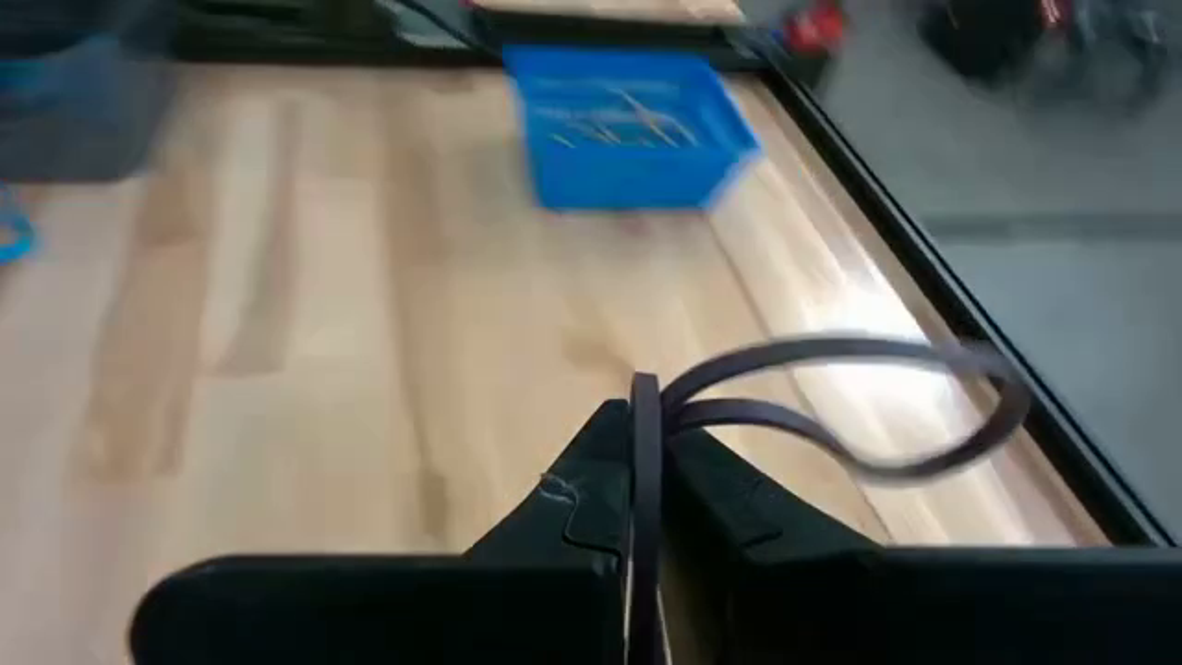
Input: Am I right that the blue basket at 654,111 is wider than 200 mm? True or false?
Output: false
Input: Let me know the depth of the blue basket at 654,111.
Output: 465 mm
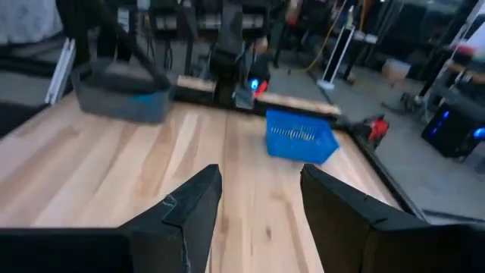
Input: Let me know the depth of the blue basket at 311,149.
Output: 512 mm
